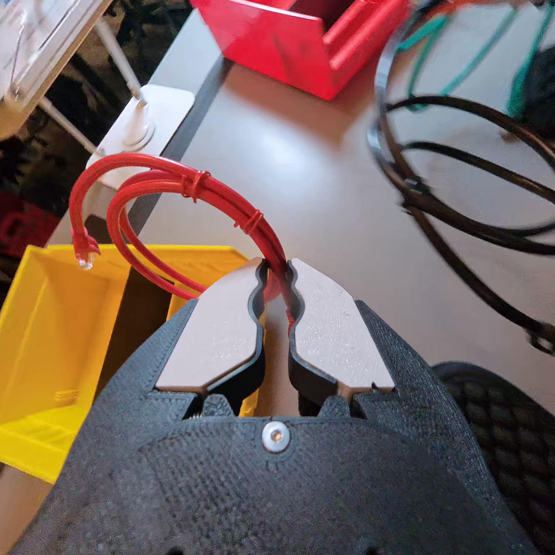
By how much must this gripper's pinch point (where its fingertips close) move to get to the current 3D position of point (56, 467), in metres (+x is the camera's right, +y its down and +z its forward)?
(-0.197, 0.179, 0.063)

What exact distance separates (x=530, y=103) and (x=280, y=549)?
16.47 inches

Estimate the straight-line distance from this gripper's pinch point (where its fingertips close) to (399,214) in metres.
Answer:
0.207

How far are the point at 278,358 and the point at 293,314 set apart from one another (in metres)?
0.183

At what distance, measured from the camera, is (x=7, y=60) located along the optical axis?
0.266m

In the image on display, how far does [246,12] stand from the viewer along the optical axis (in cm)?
30.8

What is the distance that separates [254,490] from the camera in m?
0.042

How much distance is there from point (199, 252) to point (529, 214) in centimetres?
33.5

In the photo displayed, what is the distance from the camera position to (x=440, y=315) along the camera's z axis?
0.238m

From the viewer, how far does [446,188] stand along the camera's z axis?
26.9 centimetres

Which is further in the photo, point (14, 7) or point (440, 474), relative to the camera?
point (14, 7)

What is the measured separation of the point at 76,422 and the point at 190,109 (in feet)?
1.693

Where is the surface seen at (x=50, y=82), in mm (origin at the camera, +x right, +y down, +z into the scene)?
(-289, -248, 296)

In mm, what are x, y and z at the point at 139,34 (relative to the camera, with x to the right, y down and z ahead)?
(-1046, -1837, 1761)

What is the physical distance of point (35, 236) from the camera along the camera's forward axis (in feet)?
4.350

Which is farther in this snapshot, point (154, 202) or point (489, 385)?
point (154, 202)

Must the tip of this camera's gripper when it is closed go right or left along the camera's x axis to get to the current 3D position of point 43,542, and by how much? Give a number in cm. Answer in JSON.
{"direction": "left", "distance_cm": 3.9}

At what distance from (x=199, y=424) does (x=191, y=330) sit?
0.035m

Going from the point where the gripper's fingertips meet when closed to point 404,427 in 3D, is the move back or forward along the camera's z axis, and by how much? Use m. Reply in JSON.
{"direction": "back", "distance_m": 0.089}

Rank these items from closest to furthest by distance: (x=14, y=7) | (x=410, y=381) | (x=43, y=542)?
(x=43, y=542) < (x=410, y=381) < (x=14, y=7)

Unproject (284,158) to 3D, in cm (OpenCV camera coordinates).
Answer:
(1.0, -17.6, 34.5)

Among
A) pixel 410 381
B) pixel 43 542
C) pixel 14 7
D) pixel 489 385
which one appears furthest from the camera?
pixel 14 7

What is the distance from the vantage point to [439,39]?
32.5cm

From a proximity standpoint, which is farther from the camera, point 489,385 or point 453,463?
point 489,385

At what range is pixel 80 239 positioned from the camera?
0.501 ft

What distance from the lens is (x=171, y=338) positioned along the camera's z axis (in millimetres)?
77

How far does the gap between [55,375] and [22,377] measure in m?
0.033
